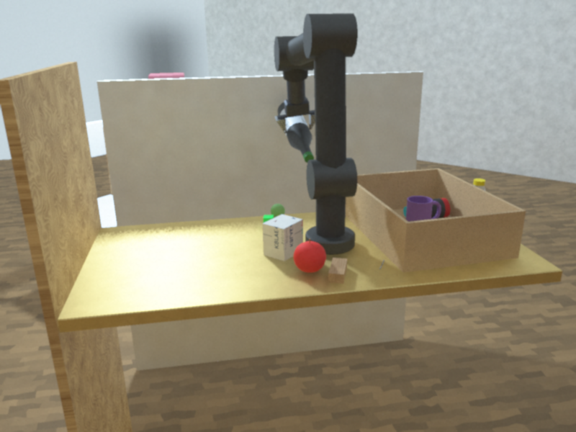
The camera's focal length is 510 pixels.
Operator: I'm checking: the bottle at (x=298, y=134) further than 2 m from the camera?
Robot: No.
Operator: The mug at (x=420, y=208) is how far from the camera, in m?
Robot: 1.34 m.
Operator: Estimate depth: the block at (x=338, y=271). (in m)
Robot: 1.12 m.
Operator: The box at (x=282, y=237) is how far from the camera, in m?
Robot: 1.20 m.
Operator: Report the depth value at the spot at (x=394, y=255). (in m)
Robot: 1.19 m.
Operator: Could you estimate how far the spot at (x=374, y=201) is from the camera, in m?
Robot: 1.28 m.
